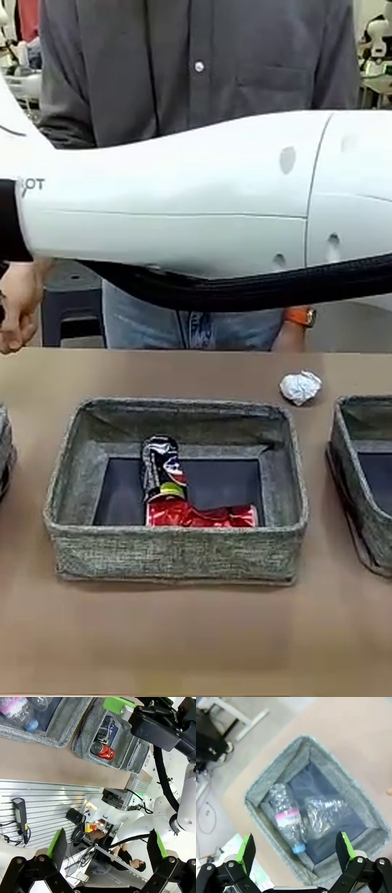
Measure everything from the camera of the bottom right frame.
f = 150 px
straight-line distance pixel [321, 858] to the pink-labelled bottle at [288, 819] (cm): 13.6
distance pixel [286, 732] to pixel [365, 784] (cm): 25.7
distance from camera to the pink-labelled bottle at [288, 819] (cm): 33.1
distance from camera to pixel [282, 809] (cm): 33.7
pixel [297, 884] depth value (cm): 37.0
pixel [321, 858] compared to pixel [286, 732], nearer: pixel [321, 858]
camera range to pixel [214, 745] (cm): 130.4
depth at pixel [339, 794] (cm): 34.7
